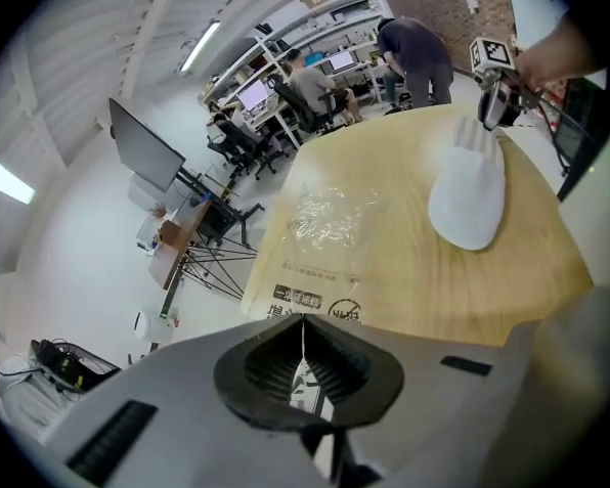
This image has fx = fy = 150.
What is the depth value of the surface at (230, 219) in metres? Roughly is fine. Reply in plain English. About 2.1 m from the camera.
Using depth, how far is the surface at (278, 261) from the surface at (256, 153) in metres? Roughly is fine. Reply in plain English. Straight line: 2.5 m.
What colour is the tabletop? Light yellowish brown
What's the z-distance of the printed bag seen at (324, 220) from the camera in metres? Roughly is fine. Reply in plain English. 0.3 m, roughly.
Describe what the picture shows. A gripper reaches over a wooden table holding a clear plastic bag with dark print and a white slipper-like item, while people work at desks in the room behind.
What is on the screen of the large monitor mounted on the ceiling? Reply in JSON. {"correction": "The large screen on the left is on a floor stand, not mounted on the ceiling.", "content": "No picture can be made out on it."}
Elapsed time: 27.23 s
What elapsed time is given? The elapsed time given is 27.23 s.
